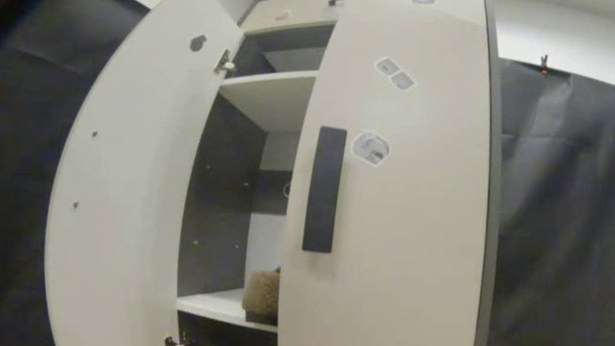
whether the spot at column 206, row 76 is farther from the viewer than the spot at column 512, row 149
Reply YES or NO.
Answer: NO
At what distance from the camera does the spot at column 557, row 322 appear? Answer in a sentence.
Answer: From the viewpoint of this photo, the spot at column 557, row 322 is 63.0cm away.
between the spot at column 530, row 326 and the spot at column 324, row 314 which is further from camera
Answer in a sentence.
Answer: Measured from the camera, the farther of the spot at column 530, row 326 and the spot at column 324, row 314 is the spot at column 530, row 326.
